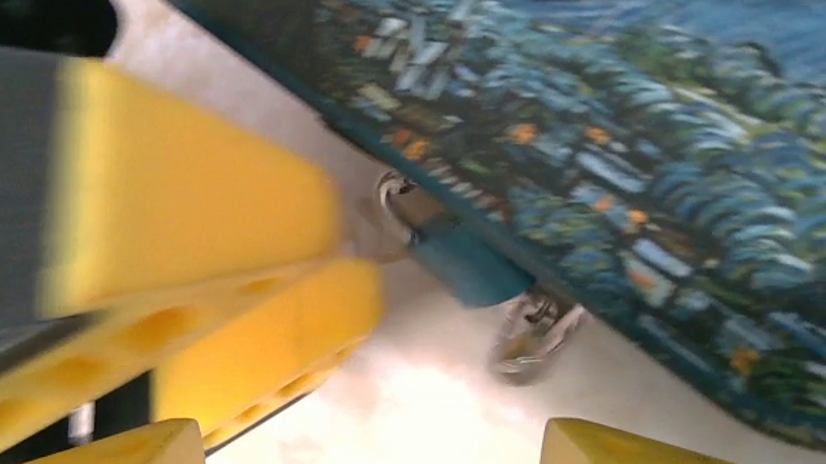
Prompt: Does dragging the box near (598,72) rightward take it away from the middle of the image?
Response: yes

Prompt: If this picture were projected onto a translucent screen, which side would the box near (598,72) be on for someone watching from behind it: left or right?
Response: left

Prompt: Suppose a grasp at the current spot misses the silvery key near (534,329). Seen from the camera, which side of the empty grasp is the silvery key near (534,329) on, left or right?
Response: right

